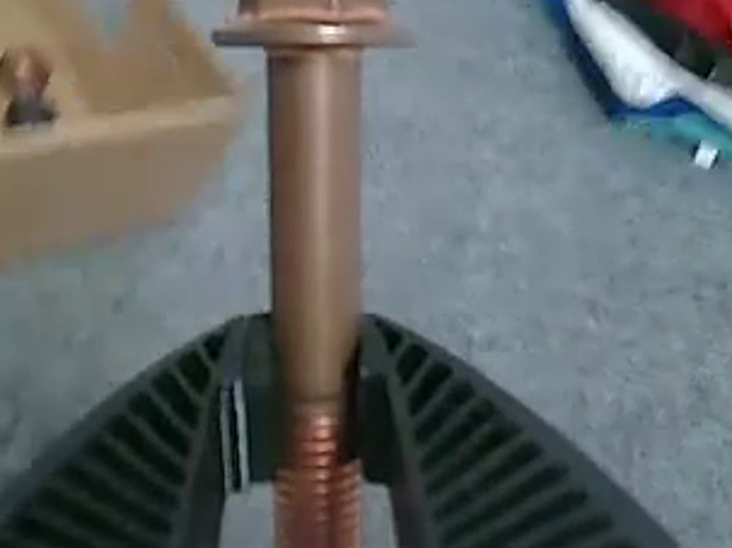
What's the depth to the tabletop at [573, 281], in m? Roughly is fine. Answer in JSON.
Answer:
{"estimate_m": 0.54}
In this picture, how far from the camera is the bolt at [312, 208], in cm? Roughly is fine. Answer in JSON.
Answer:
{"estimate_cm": 12}
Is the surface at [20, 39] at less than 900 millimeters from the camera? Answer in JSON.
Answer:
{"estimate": true}
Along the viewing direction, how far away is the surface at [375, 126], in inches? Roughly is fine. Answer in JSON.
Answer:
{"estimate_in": 20}
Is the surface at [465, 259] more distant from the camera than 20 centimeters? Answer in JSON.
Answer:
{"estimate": true}
